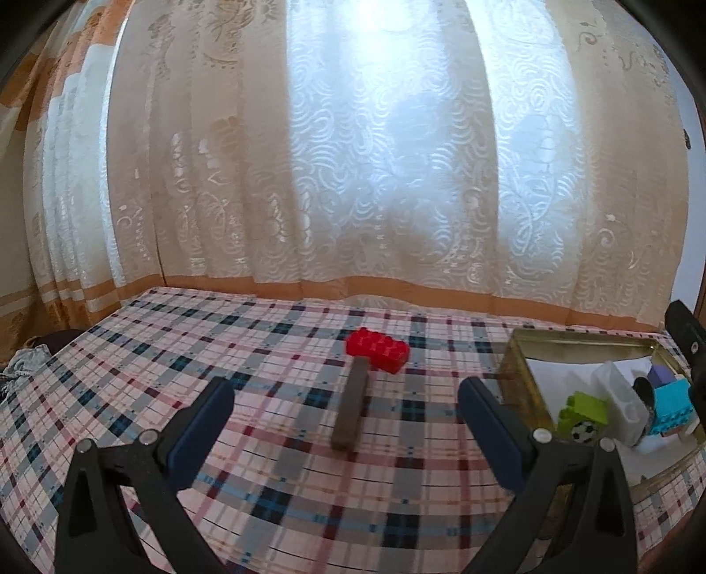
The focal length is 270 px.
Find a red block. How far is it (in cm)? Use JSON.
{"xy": [386, 353], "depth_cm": 26.3}
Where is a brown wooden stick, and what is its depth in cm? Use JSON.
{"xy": [344, 435], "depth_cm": 16.9}
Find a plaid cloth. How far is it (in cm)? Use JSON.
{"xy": [280, 503], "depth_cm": 13.5}
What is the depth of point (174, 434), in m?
0.06
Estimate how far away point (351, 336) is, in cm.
28.5
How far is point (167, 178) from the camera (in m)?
0.36
